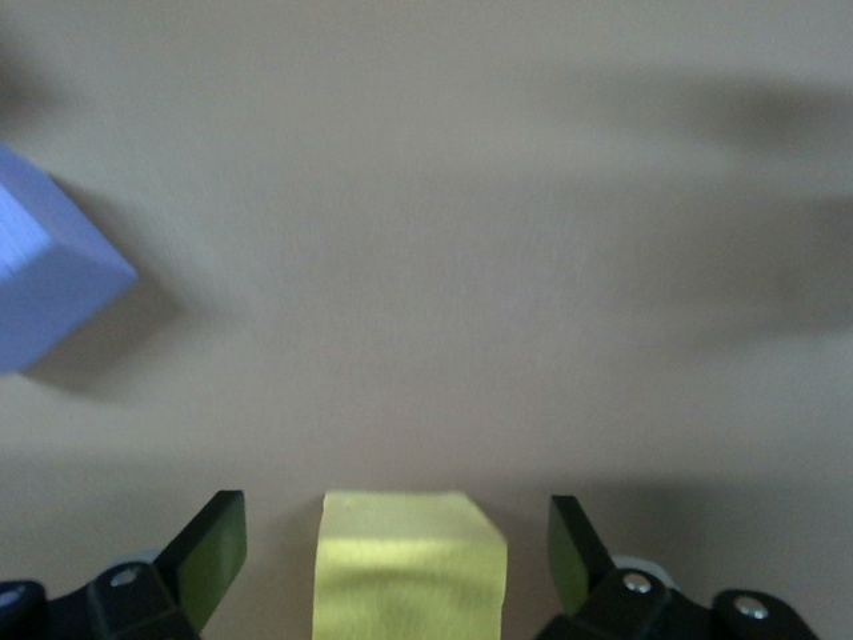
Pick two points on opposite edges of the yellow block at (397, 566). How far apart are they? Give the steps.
Physical span ≈ 5.7 cm
Edges: (316, 566), (505, 566)
Span in pixels = 505 − 316 = 189 px
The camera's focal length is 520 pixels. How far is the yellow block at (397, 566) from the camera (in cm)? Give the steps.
Distance from the camera = focal length × physical span / span in pixels = 520 × 5.7 / 189 = 15.7 cm
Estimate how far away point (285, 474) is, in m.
0.21
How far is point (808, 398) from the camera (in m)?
0.24
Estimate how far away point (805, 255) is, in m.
0.25
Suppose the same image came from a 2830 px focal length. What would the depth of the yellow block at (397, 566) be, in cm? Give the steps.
Distance from the camera = focal length × physical span / span in pixels = 2830 × 5.7 / 189 = 85.3 cm
